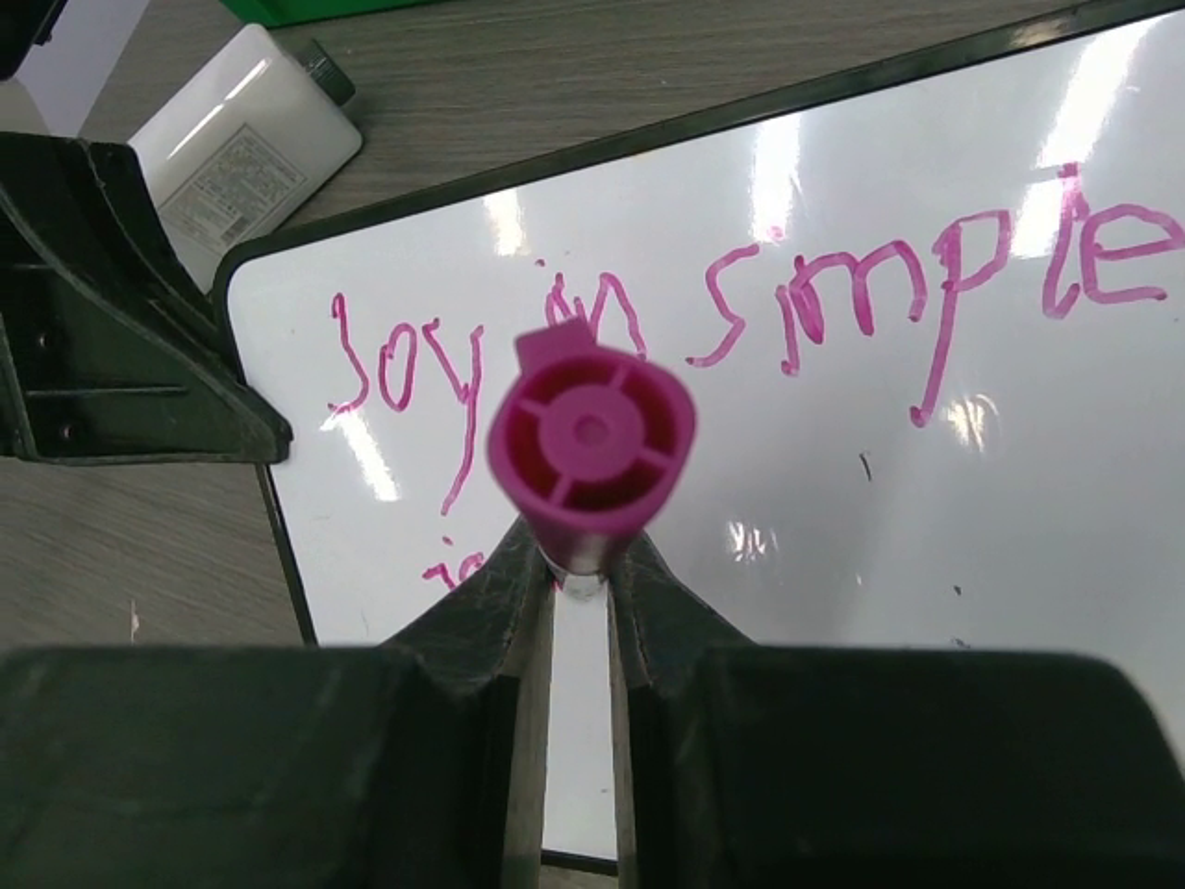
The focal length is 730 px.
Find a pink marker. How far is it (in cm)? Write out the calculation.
Position in the image: (595, 426)
Edge pixels: (501, 406), (663, 503)
Size in the image = √((663 − 501)² + (503 − 406)²) = 189 px
Real size ≈ 1.6 cm
Distance = focal length × real size ÷ size in the image = 730 × 1.6 ÷ 189 = 6.2 cm
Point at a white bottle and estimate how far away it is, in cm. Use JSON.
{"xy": [252, 134], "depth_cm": 39.0}
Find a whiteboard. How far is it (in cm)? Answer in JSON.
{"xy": [932, 463], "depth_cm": 16.0}
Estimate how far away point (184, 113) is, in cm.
38.1
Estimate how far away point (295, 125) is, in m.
0.398
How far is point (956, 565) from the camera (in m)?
0.163
